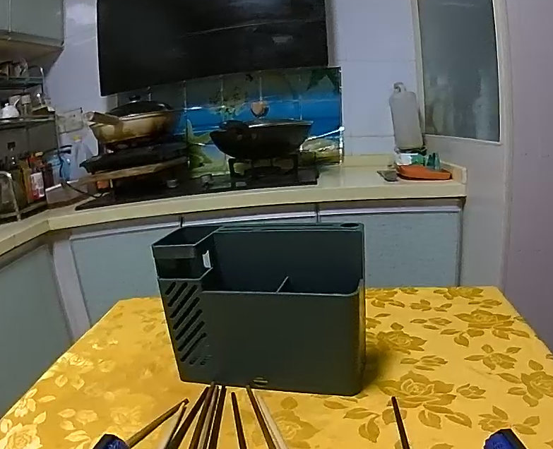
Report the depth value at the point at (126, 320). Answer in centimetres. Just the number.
66.0
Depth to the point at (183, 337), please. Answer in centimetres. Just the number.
45.5
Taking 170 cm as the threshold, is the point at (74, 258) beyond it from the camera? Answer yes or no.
no
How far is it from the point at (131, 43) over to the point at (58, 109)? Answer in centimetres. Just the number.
47.1
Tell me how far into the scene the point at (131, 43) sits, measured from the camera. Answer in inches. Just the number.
58.2
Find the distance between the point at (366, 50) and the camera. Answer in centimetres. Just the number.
154.5
